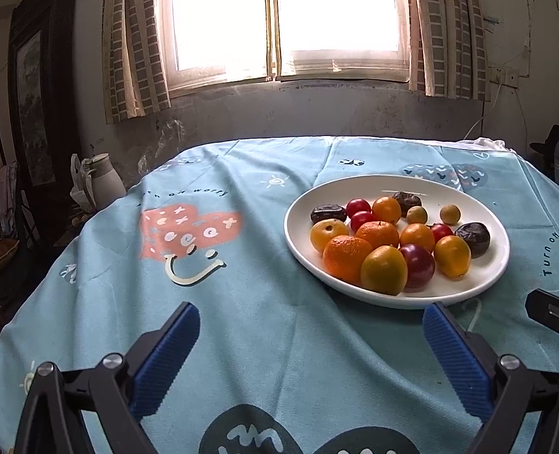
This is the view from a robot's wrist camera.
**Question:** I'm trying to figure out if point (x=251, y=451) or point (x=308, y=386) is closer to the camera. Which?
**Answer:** point (x=251, y=451)

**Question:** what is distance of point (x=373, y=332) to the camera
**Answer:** around 20.6 cm

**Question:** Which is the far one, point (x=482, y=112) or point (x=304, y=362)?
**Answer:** point (x=482, y=112)

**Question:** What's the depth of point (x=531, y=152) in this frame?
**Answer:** around 87.5 cm

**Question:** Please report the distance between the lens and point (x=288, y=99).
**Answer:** around 104.4 cm

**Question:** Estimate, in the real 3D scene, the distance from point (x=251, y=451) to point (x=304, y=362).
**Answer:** around 8.1 cm

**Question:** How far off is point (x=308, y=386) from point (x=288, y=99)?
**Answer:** around 107.4 cm

